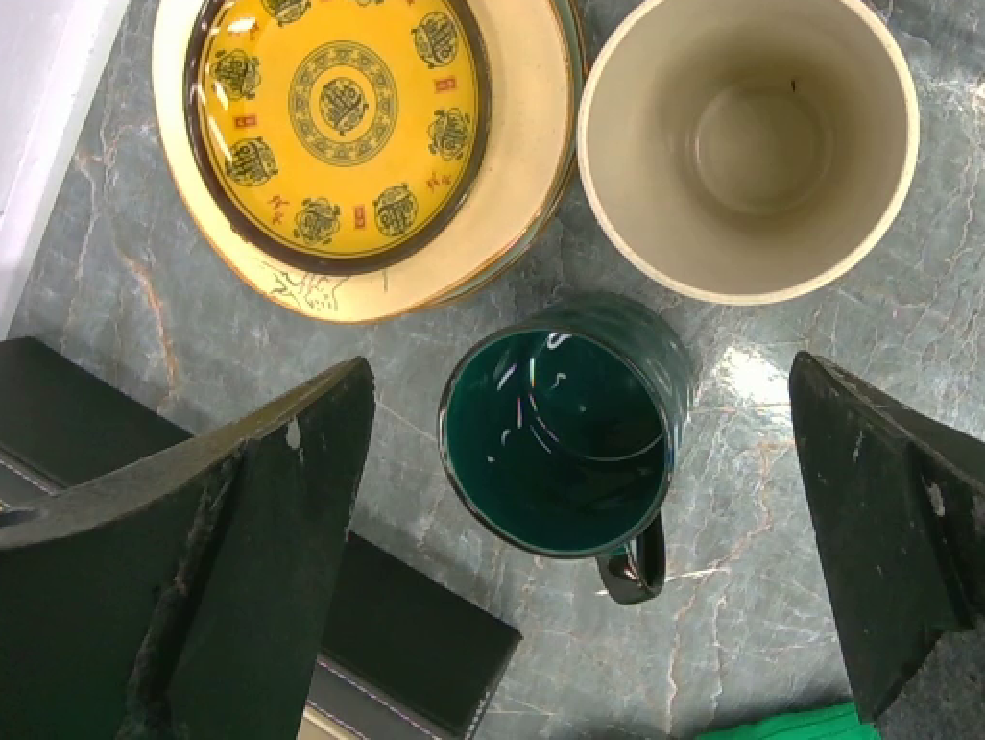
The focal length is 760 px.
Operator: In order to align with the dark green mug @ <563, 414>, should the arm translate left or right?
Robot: Left.
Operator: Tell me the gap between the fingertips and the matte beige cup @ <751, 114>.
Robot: Around 19.9 cm.
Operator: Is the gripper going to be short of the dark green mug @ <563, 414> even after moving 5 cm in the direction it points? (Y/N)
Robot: Y.
